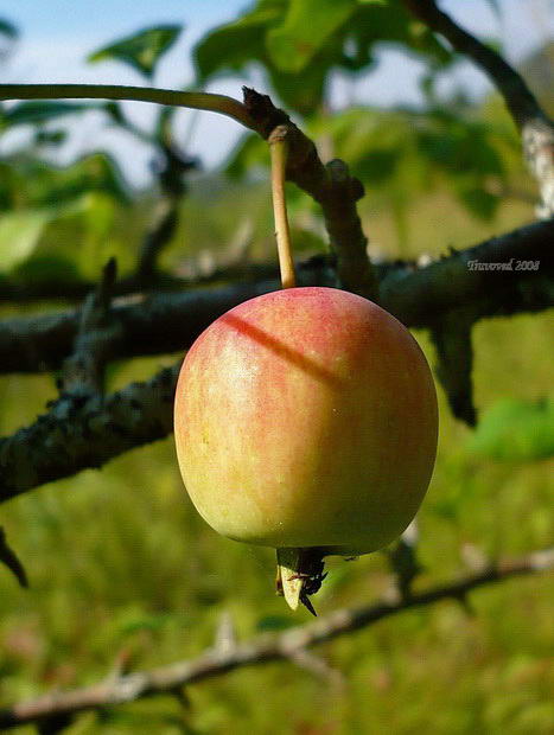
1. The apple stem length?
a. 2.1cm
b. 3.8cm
a
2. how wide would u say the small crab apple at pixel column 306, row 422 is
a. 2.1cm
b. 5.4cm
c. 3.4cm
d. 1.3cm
c
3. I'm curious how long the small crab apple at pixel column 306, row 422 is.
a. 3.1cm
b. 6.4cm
b
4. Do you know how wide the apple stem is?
0.2cm
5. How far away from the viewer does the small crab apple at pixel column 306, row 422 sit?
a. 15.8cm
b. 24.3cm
a
